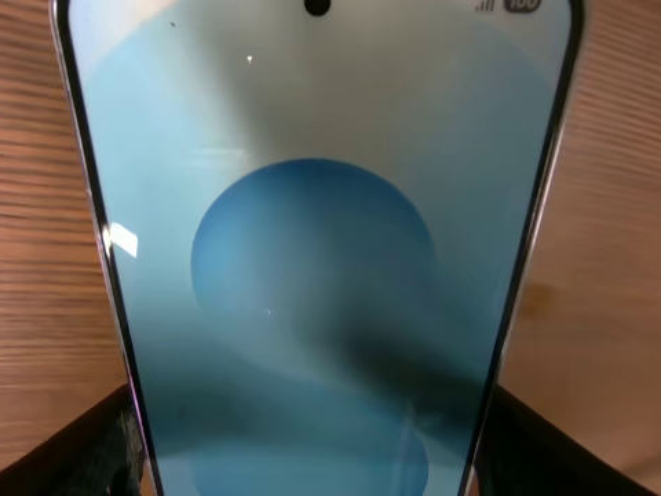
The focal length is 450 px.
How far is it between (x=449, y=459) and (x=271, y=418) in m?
0.037

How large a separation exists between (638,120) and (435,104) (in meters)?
0.116

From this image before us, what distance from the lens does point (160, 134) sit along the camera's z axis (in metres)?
0.061

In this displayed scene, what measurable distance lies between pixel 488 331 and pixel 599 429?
21.9cm

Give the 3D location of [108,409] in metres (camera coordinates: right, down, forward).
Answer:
(-0.040, 0.029, 0.077)

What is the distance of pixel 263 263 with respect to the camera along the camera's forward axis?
6.9 cm

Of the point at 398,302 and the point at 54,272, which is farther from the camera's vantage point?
the point at 54,272

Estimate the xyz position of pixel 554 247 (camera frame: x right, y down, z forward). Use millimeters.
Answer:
(78, 0, 159)

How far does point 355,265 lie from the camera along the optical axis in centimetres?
7.1

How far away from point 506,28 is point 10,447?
163 millimetres

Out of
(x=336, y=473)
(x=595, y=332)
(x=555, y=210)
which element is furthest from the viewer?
(x=595, y=332)

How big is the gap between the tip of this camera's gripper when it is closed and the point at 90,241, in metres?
0.065

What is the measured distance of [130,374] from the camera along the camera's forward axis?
76 mm

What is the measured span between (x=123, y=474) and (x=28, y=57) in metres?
0.082

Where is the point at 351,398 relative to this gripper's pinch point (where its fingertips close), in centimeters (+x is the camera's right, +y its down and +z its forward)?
(0.9, -0.7, -1.4)

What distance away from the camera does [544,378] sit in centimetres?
20.0

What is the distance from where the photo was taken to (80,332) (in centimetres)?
11.7

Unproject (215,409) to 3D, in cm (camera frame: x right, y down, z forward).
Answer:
(-2.1, 2.9, 8.0)

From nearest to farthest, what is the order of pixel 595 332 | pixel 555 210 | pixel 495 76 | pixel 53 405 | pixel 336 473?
pixel 495 76
pixel 336 473
pixel 53 405
pixel 555 210
pixel 595 332

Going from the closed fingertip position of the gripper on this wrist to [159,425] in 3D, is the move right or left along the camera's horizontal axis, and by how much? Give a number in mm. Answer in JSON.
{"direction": "left", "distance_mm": 27}

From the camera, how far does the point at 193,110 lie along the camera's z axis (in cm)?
6.0

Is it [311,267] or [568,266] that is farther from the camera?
[568,266]

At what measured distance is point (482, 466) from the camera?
0.089 m

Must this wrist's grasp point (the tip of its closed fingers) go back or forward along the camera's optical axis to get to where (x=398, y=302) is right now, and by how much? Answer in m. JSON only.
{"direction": "back", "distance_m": 0.021}

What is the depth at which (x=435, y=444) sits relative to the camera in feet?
0.287

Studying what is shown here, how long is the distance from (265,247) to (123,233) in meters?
0.021

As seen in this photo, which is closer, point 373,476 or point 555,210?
point 373,476
